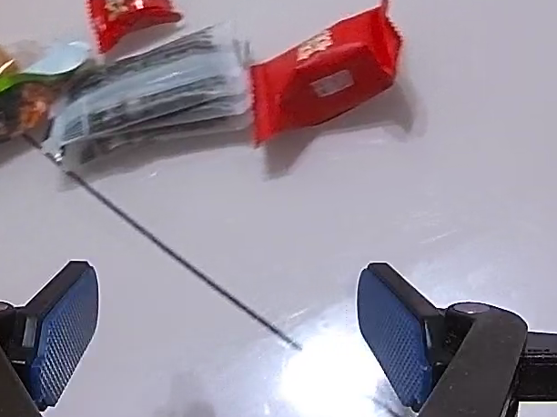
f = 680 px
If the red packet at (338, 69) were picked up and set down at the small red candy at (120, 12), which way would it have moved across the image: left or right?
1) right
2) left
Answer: 2)
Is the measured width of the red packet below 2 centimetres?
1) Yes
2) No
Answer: 2)
